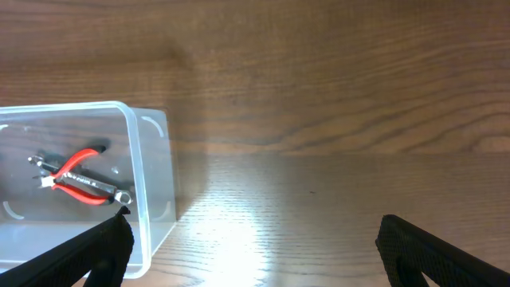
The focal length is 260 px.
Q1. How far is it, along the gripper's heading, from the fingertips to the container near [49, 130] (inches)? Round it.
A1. Something like 11 inches.

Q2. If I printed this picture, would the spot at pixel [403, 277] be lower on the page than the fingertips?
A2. Yes.

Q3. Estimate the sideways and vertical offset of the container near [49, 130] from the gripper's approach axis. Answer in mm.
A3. Move the gripper 294 millimetres to the left and 65 millimetres down.

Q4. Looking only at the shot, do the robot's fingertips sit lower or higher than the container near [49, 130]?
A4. In the shot, the robot's fingertips appear lower than the container near [49, 130].

